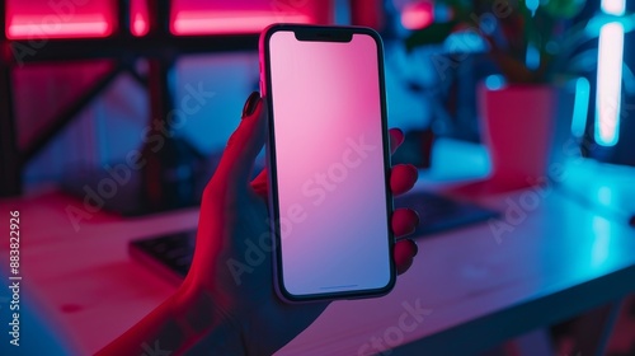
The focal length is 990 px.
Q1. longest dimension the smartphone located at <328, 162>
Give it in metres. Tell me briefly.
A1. I'd guess 0.148 m.

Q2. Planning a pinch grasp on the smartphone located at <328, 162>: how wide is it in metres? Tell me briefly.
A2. About 0.067 m, judging by the image.

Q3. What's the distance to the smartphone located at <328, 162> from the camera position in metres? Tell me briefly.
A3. About 0.549 m from the camera.

